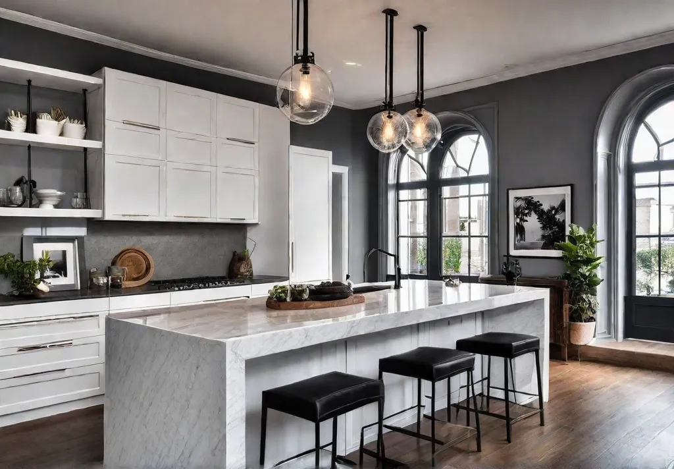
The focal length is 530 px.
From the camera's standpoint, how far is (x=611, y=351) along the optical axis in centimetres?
512

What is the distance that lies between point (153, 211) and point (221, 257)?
1125mm

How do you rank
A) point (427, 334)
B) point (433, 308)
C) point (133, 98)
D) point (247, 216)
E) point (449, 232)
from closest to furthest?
point (433, 308) → point (427, 334) → point (133, 98) → point (247, 216) → point (449, 232)

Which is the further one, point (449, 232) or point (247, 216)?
point (449, 232)

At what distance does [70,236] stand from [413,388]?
3.08 m

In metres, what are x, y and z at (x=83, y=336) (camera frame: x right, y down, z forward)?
(-1.89, 0.76, 3.96)

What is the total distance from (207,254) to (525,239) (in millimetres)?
3445

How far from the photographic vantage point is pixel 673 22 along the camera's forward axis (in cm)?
454

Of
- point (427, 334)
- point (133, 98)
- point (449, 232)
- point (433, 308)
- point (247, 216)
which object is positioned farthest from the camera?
point (449, 232)

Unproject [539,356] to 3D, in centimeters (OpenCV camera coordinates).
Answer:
(154, 93, 405)

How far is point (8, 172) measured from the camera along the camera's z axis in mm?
4234

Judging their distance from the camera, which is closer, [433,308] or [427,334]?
[433,308]

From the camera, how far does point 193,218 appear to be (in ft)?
16.5

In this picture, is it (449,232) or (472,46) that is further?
(449,232)

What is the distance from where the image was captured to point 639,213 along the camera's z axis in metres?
5.48

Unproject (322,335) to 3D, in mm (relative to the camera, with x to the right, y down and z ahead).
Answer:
(-64, 456, 2402)

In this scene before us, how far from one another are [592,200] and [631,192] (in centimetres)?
52

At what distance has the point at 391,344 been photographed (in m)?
3.42

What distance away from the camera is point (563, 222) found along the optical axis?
557 cm

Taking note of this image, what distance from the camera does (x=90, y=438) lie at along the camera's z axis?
342cm

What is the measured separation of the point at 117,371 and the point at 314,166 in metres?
4.03

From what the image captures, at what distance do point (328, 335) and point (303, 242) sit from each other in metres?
3.67

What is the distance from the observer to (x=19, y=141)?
4.14 meters
